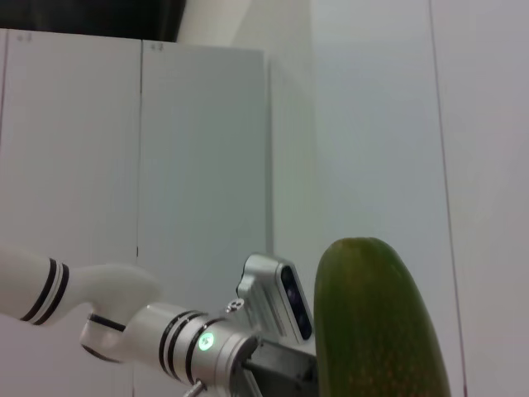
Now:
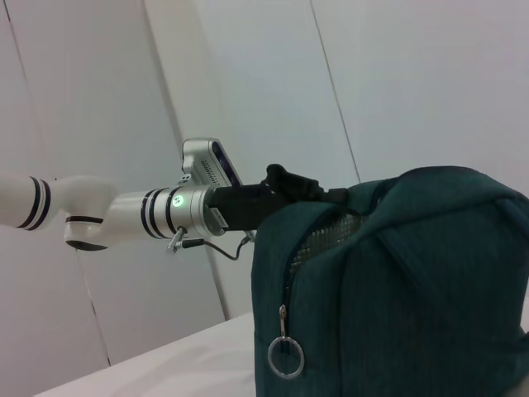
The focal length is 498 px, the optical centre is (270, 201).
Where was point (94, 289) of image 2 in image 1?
[138, 384]
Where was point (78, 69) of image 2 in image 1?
[188, 152]
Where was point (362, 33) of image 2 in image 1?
[503, 180]
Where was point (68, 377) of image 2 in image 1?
out of view
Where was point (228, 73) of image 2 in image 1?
[330, 187]
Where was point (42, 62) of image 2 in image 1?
[156, 139]
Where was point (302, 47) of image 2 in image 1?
[420, 179]
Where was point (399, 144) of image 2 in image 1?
out of view
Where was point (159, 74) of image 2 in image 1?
[264, 171]
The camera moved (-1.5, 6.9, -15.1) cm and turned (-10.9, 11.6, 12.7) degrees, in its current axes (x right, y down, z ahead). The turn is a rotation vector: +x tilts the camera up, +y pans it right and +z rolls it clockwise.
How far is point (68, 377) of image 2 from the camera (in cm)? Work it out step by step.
Match in image 1: out of view, so can't triangulate
Depth ≈ 143.3 cm
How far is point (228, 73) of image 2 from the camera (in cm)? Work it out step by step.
Match in image 1: (330, 187)
Lens distortion: small
With the camera's turn undone = (330, 187) rotated by (10.9, -11.6, -12.7) degrees = (214, 89)
Parallax in y = 89 - 73 = 16 px
Pixels from centre = 89 - 201 = -112 px
Depth = (focal length * move down - pixels from centre * move ahead) / parallax = (498 * 6.9 - (-112) * (-15.1)) / 16 = (3436.2 - 1691.2) / 16 = 1745 / 16 = 109.1 cm
